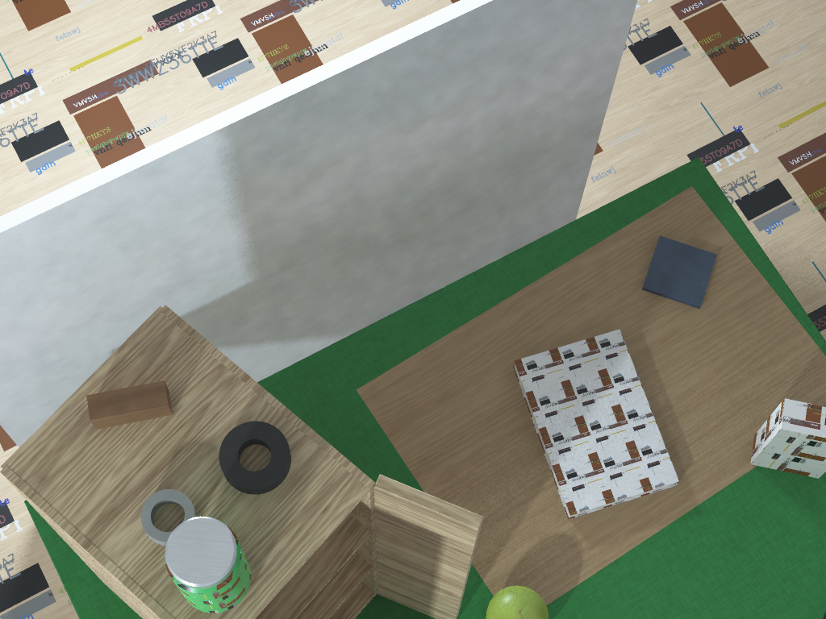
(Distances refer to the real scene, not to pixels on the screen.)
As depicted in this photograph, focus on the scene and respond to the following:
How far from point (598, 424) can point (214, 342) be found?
2.441 feet

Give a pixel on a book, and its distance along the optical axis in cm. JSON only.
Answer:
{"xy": [594, 424], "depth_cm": 204.1}

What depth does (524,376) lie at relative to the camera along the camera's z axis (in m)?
2.064

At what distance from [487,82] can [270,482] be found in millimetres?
922

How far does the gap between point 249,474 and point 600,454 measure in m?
0.726

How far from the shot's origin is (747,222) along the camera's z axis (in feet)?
9.640

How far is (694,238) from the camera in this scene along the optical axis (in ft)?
7.119

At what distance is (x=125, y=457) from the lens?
1.451m

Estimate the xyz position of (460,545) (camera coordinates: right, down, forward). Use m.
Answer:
(0.048, 0.240, 1.521)

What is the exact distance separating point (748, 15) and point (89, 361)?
1597 mm

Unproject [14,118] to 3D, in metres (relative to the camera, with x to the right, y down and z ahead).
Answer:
(-0.796, -0.381, 2.995)

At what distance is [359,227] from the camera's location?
2387mm

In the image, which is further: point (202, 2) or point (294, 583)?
point (202, 2)

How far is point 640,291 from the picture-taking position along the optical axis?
7.016 feet

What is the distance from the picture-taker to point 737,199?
2.956 metres

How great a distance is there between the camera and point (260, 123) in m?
1.925

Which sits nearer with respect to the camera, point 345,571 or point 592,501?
point 345,571

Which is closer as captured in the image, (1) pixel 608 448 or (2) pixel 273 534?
(2) pixel 273 534
